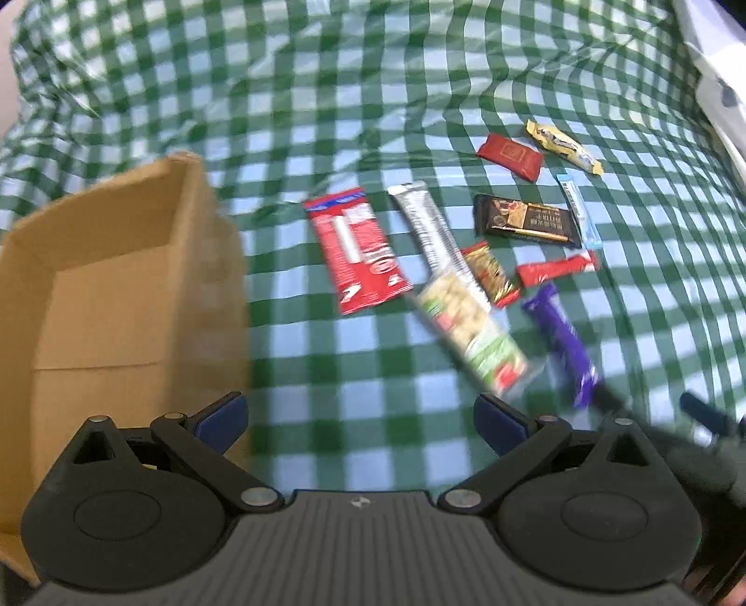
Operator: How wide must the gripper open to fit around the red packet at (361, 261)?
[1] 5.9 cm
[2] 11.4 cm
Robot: 1
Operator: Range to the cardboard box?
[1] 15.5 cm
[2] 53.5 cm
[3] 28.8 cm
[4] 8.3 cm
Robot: 3
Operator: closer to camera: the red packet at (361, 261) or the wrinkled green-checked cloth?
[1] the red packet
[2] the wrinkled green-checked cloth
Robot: 1
